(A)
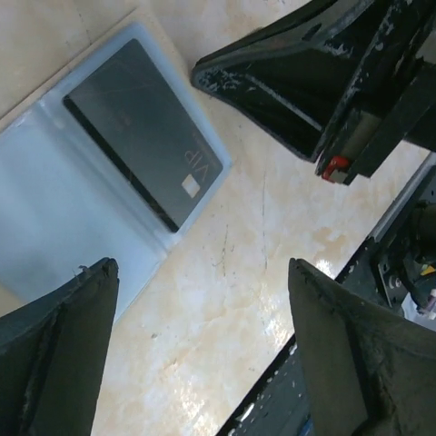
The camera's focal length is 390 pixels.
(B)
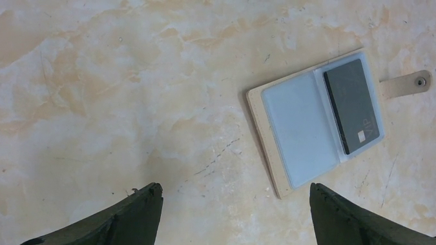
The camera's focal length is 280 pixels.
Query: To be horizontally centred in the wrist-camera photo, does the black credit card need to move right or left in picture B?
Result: left
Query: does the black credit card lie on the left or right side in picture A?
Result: left
